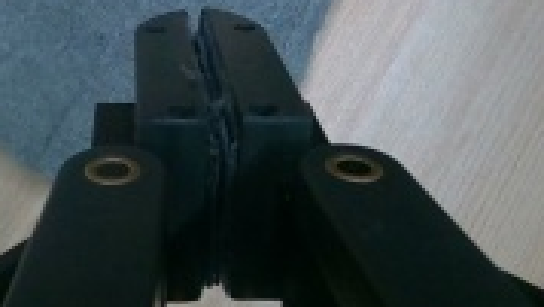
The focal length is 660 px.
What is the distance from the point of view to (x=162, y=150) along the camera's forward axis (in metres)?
0.09

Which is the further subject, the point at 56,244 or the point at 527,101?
the point at 527,101

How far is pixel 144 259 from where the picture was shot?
6.4 cm

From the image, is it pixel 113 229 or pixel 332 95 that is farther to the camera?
pixel 332 95

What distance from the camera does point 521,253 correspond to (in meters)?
0.21

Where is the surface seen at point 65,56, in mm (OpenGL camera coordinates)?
(-57, 27, -175)

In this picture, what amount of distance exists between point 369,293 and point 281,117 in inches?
1.16

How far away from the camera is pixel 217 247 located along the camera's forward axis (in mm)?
92

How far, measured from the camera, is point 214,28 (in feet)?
0.38

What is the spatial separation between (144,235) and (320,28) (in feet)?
0.46

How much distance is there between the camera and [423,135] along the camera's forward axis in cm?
20.5

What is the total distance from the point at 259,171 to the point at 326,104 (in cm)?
11.2

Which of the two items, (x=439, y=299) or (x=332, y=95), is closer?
(x=439, y=299)

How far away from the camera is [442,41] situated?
20.7 cm

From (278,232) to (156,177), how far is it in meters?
0.02

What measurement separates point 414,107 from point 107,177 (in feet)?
0.46

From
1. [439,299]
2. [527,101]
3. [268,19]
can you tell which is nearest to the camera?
[439,299]

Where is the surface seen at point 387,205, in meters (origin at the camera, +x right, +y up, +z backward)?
(0.012, -0.005, -0.075)

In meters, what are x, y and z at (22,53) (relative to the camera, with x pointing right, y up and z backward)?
(-0.069, 0.027, -0.172)

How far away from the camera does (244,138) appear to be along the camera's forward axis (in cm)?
8.6

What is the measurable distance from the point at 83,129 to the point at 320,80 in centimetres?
7.0

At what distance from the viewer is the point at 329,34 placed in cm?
19.7

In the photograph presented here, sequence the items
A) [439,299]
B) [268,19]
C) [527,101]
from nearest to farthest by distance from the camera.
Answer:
[439,299]
[268,19]
[527,101]
